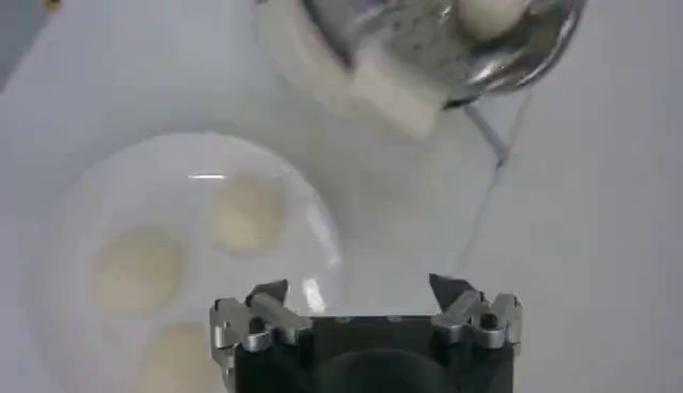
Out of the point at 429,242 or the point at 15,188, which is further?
the point at 429,242

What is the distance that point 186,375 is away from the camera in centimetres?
39.1

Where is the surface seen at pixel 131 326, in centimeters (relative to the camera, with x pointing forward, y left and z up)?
(36.4, 22.5, -13.2)

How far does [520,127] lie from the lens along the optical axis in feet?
1.99

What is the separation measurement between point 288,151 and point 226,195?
0.307 feet

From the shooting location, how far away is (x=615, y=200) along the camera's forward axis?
43.2 cm

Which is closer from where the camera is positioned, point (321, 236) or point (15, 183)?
point (15, 183)

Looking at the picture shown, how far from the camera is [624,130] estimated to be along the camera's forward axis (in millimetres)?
460

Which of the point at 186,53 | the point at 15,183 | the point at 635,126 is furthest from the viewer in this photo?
the point at 635,126

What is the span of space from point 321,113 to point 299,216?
135 millimetres

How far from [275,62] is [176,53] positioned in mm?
120

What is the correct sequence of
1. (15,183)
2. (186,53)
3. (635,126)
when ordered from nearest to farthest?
(15,183), (186,53), (635,126)

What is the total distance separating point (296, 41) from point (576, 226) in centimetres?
41.3

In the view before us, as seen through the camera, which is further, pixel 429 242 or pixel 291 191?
pixel 429 242

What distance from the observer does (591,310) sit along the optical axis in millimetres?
430

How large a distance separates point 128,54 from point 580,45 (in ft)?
2.25

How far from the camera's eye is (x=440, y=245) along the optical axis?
22.03 inches

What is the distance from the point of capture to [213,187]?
0.39m

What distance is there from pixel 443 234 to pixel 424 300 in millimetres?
109

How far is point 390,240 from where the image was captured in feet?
1.69

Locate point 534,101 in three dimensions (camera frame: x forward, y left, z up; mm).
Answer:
(616, -339, 177)

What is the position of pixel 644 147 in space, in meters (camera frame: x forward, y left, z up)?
(0.431, -0.376, 0.067)

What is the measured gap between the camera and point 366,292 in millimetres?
502
